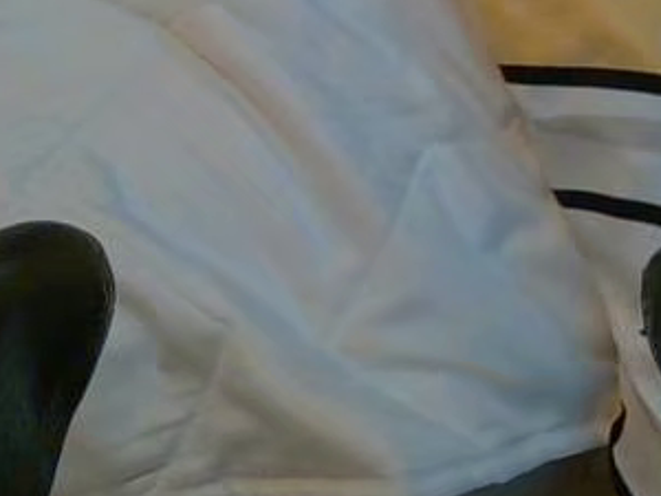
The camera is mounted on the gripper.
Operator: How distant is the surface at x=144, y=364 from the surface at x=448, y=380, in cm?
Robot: Around 9.6 centimetres.
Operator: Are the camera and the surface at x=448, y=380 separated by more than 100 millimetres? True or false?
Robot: true
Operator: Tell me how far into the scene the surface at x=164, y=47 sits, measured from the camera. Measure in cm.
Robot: 32.0 centimetres.
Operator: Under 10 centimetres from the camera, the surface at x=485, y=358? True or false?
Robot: false
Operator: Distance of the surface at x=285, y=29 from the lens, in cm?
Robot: Close to 31.4 centimetres.
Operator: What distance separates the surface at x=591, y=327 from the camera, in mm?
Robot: Depth: 286 millimetres.
